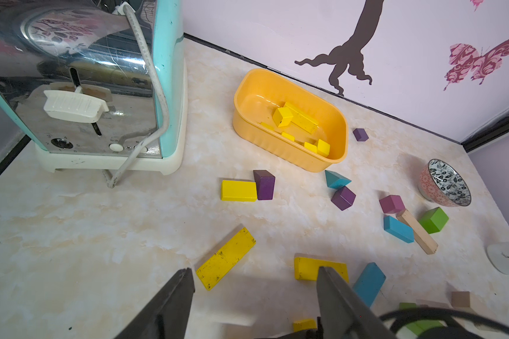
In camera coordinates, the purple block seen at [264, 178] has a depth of 34.4 cm.
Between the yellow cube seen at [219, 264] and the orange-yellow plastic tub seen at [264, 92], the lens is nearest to the yellow cube.
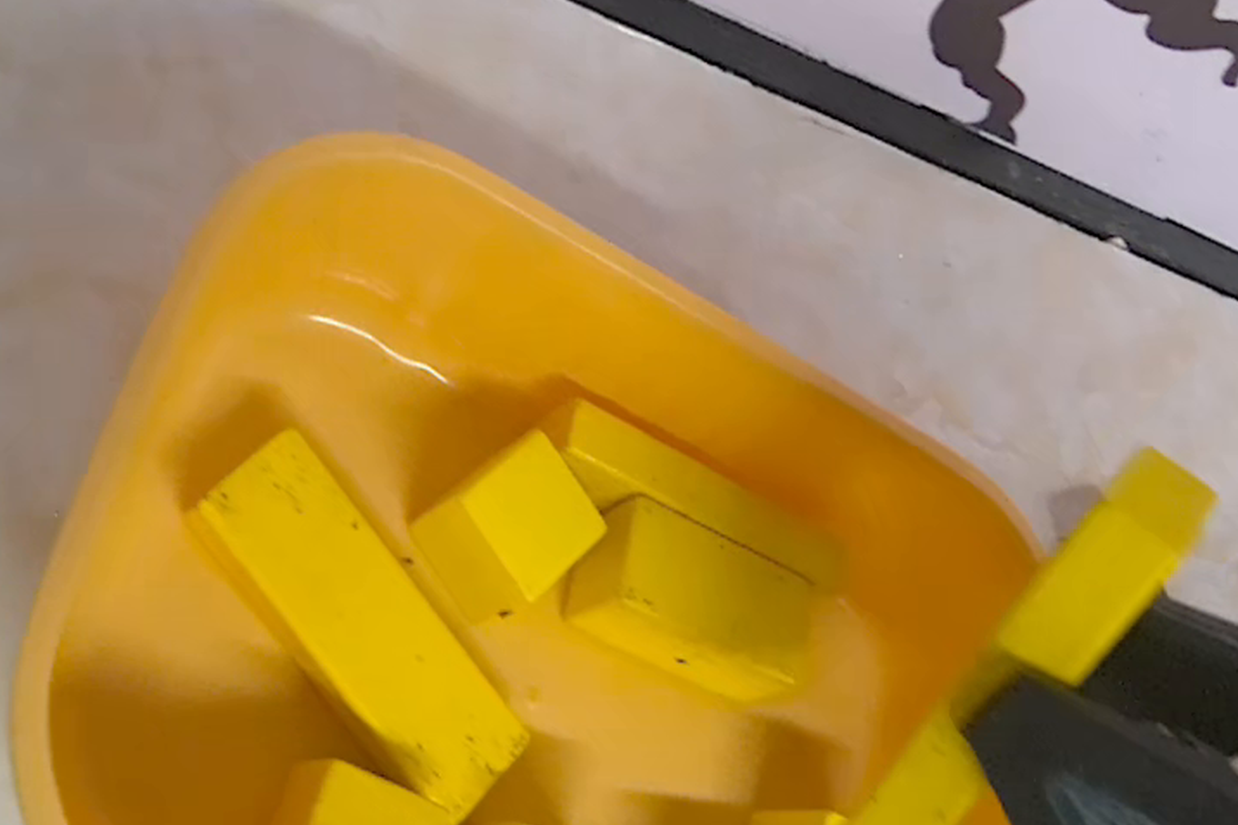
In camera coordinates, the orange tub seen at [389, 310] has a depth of 29.1 cm.
